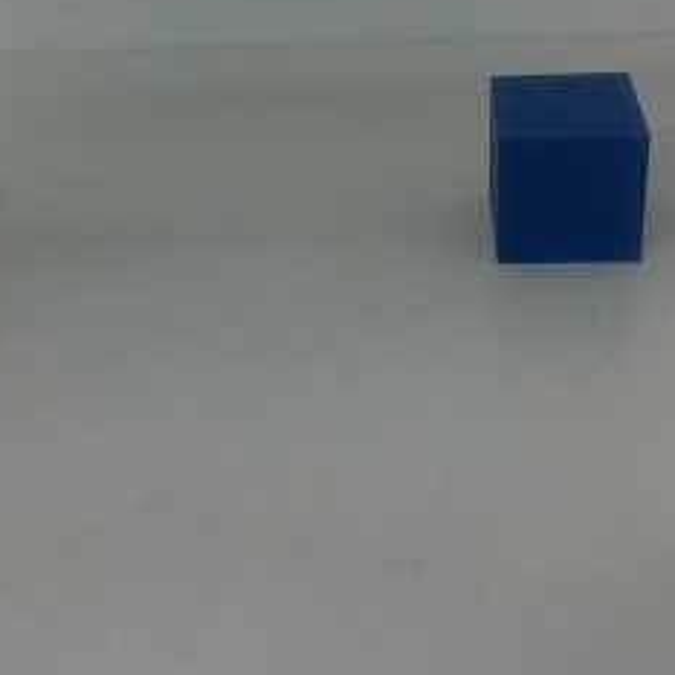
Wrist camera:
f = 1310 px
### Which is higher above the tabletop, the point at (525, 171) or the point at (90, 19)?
point at (525, 171)

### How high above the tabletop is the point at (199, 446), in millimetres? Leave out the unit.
0

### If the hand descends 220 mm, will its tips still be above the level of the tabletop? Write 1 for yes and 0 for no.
0

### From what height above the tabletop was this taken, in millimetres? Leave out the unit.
252

